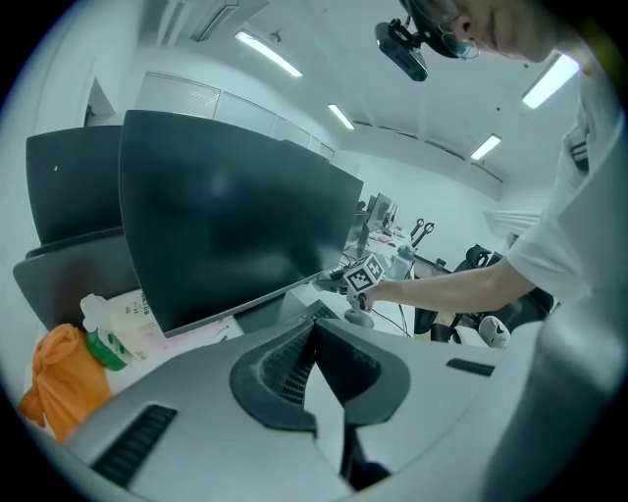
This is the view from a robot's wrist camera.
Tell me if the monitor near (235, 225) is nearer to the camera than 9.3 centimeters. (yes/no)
No.
